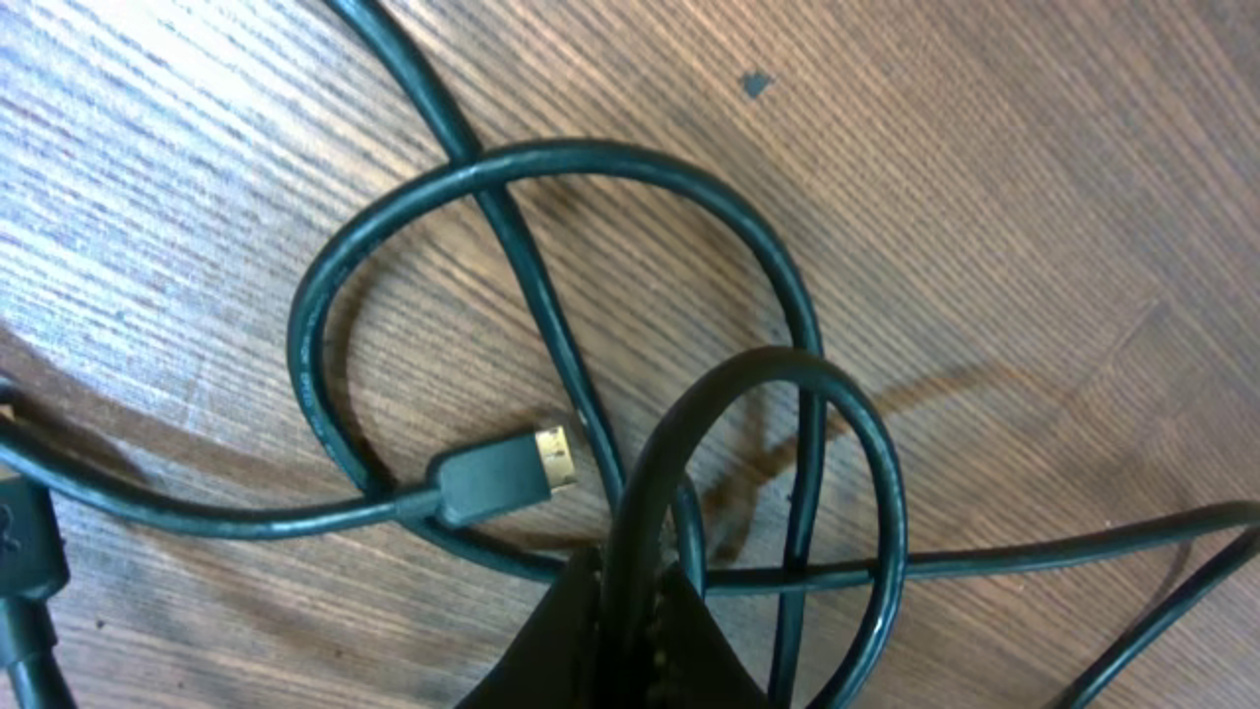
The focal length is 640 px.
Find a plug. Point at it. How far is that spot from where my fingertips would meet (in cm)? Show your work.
Where the fingertips would meet: at (626, 582), depth ~ 9.5 cm
Plug: at (497, 475), depth ~ 12.4 cm
Forward = object depth - fingertip depth = 12.4 - 9.5 = 2.9 cm
Right of the fingertips ~ -2.5 cm
Down from the fingertips ~ -1.1 cm
Total distance = sqrt(forward**2 + right**2 + down**2) = sqrt(2.9**2 + (-2.5)**2 + (-1.1)**2) = 4.0 cm
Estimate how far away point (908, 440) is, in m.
0.160
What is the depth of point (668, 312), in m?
0.132
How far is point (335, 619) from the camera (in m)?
0.136
